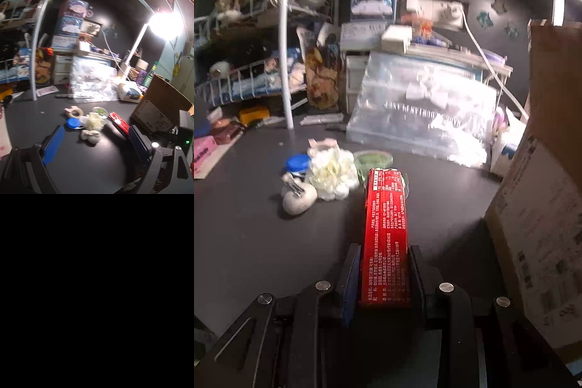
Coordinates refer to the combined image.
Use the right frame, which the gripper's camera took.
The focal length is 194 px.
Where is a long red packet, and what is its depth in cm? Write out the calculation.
Position in the image: (385, 225)
Endpoints: (363, 237), (407, 237)
Size in the image = 407 − 363 = 44 px
Physical size ≈ 2.8 cm
Distance from the camera = focal length × physical size / size in the image = 194 × 2.8 / 44 = 12.3 cm
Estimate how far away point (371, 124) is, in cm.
27.3
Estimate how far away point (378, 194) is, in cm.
14.6
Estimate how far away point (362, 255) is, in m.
0.113
